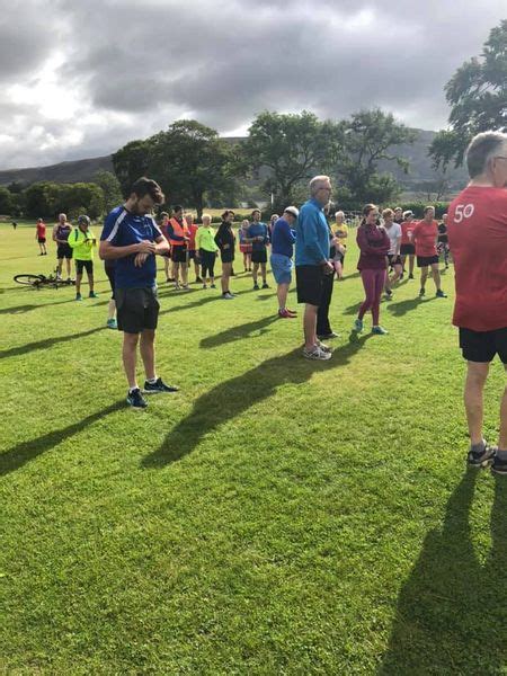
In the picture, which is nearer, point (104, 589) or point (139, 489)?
point (104, 589)

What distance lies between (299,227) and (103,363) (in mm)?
3205

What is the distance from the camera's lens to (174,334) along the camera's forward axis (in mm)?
7883

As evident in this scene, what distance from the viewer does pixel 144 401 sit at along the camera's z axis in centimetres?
485

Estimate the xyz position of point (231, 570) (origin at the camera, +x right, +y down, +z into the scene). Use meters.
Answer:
(-0.12, 1.32, 2.62)

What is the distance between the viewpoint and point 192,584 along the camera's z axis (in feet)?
8.36

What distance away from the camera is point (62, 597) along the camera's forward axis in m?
2.49

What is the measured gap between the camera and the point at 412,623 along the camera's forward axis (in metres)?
2.27

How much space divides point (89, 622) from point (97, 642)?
134 millimetres

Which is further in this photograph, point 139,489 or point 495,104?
point 495,104

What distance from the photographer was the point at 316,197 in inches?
236

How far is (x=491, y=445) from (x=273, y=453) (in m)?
1.81

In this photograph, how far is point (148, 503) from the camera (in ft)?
10.7

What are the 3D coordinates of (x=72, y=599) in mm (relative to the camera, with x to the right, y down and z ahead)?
(-965, 1398, 2475)

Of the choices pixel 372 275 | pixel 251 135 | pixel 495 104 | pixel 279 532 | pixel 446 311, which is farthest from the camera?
pixel 251 135

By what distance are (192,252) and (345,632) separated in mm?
13577

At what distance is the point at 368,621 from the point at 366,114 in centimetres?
8929

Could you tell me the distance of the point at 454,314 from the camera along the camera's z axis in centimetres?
339

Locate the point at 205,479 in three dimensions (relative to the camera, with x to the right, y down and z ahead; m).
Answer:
(-0.36, 1.07, 3.50)

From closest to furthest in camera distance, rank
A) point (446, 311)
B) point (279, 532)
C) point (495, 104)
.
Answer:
point (279, 532), point (446, 311), point (495, 104)

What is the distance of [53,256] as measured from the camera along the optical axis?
2548 cm

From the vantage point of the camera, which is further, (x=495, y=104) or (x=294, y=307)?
(x=495, y=104)

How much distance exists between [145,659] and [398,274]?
460 inches
